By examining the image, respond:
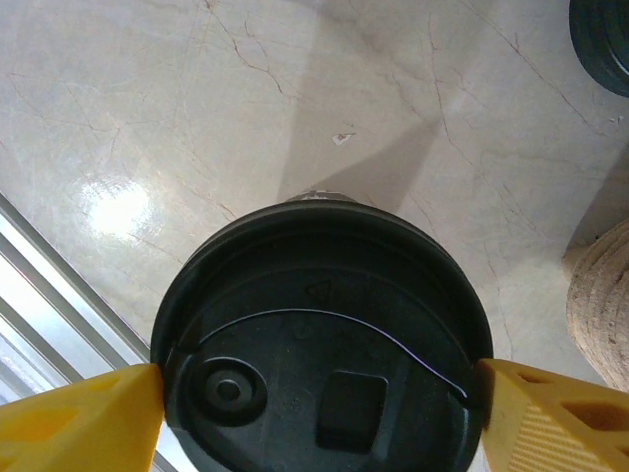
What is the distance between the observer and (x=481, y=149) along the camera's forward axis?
7.83 inches

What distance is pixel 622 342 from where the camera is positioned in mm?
141

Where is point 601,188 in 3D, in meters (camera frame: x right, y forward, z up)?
(0.148, 0.202, 0.024)

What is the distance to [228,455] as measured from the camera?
88 mm

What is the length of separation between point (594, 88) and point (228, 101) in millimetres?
179

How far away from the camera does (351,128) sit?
0.649ft

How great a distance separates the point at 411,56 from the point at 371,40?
0.068 ft

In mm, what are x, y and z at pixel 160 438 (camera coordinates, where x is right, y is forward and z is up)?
(-99, 250, -131)

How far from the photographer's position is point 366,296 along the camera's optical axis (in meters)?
0.081

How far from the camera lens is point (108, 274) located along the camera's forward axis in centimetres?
22.1

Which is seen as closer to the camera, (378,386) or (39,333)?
(378,386)

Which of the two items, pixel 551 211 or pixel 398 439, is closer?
pixel 398 439

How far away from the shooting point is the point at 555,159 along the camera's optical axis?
19.9 cm

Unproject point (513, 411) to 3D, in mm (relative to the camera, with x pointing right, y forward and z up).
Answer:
(39, 76, -34)

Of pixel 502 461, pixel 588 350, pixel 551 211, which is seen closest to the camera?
pixel 502 461

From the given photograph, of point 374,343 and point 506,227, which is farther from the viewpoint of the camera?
point 506,227

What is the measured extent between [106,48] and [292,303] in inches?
7.12

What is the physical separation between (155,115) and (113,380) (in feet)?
0.506

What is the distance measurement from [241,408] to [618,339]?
0.452ft

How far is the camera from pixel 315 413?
85mm

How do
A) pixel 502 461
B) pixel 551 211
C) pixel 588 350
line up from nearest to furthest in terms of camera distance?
1. pixel 502 461
2. pixel 588 350
3. pixel 551 211

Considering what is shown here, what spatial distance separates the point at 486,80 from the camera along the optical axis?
0.190 metres
